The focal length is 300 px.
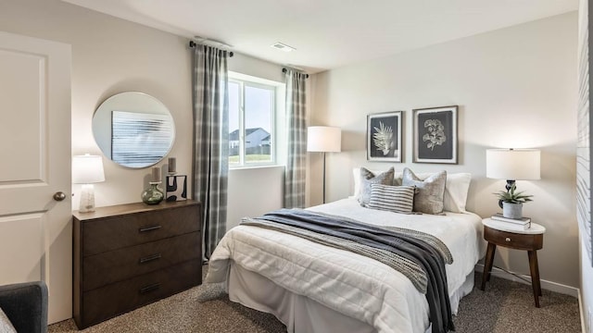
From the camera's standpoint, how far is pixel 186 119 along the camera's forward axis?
3225mm

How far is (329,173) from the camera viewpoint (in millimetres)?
4480

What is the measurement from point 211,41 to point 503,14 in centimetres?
284

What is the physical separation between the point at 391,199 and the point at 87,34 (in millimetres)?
3118

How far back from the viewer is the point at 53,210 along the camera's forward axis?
2180 millimetres

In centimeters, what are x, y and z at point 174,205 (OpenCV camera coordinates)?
(-110, 36, 267)

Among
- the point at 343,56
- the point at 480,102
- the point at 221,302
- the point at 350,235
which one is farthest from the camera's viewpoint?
the point at 343,56

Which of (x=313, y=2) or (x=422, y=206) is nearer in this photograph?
(x=313, y=2)

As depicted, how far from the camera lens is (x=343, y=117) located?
14.1ft

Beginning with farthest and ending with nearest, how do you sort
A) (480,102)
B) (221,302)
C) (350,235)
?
(480,102) > (221,302) > (350,235)

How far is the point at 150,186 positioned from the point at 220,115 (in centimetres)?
113

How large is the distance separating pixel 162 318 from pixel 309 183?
2.91m

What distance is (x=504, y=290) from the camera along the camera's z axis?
2.68m

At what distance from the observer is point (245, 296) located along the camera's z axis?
7.77 ft

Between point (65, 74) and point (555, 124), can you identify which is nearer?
point (65, 74)

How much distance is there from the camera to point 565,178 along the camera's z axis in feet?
8.61

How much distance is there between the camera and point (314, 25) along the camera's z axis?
287 cm

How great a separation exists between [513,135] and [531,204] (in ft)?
2.24

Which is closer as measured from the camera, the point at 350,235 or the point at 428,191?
the point at 350,235

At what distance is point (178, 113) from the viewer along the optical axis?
3154 millimetres

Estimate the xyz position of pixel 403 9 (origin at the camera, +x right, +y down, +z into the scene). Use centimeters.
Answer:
(92, -136, 255)

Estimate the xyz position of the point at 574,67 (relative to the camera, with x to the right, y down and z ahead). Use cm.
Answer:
(241, -87, 257)

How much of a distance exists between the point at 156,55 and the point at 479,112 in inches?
133
